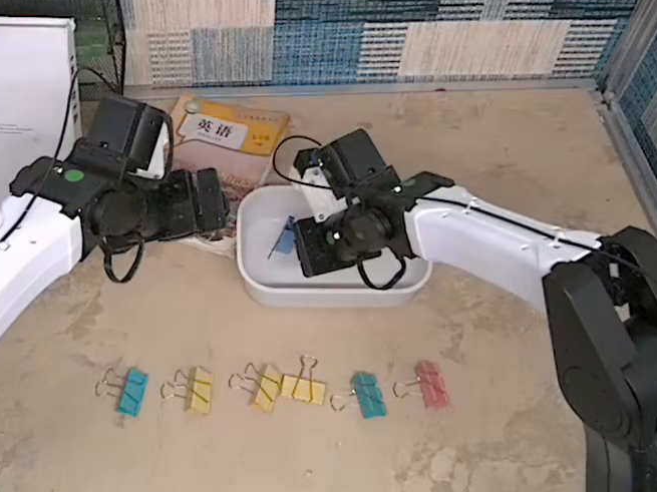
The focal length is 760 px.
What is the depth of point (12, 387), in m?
0.924
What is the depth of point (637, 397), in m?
0.520
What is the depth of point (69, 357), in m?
0.946
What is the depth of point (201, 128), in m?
1.163
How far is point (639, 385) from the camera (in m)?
0.523
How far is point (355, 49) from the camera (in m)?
1.219
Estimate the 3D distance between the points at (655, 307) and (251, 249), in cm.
56.2
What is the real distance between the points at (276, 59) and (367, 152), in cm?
46.5
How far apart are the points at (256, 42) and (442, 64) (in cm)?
31.2
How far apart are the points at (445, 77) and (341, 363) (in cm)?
55.0
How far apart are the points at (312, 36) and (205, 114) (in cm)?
20.9
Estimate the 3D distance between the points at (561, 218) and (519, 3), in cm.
33.3
